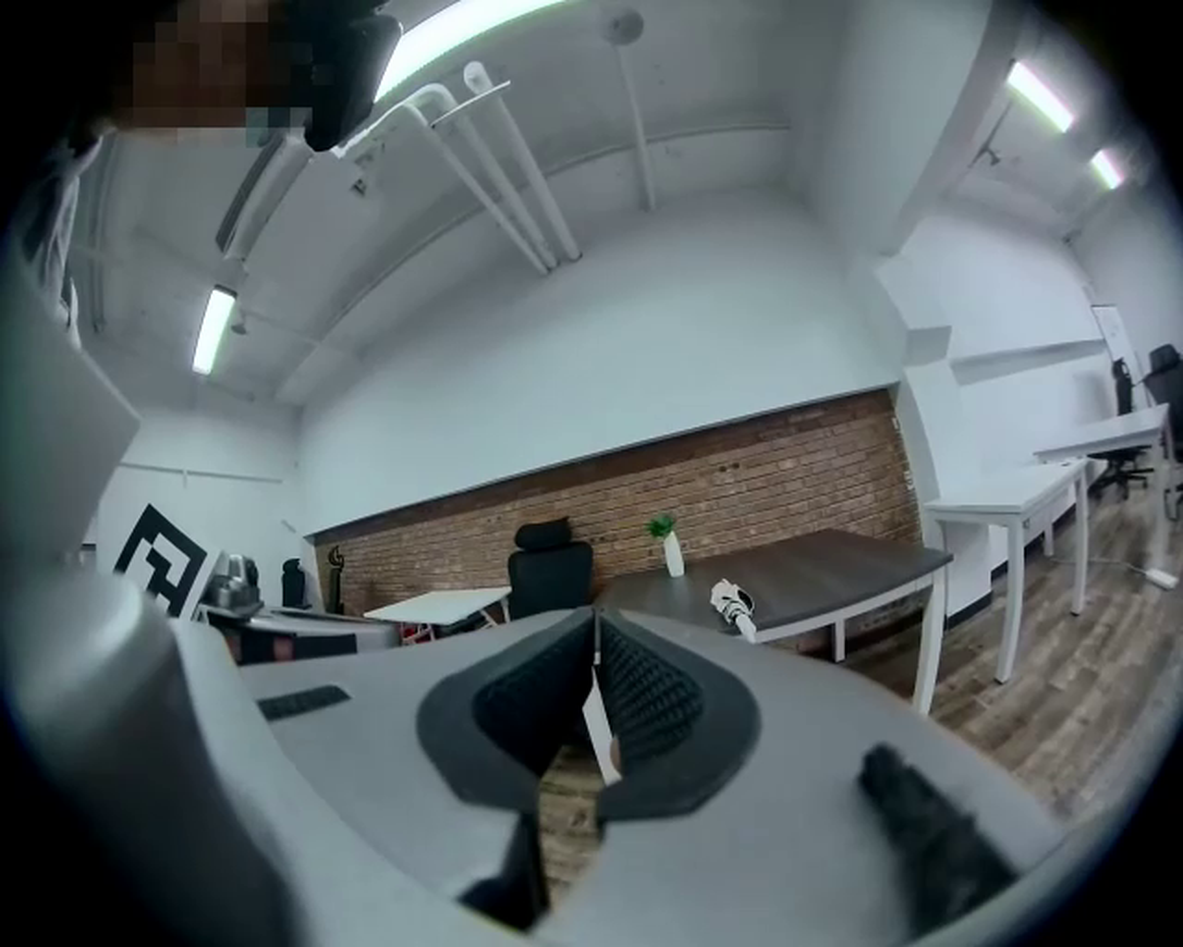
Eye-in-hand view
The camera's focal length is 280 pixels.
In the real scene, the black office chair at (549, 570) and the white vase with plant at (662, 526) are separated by 0.67 m, point to point.
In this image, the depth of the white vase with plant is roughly 1.25 m.
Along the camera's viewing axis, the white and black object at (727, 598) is 0.68 m out.
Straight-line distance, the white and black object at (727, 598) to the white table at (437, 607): 1.57 m.
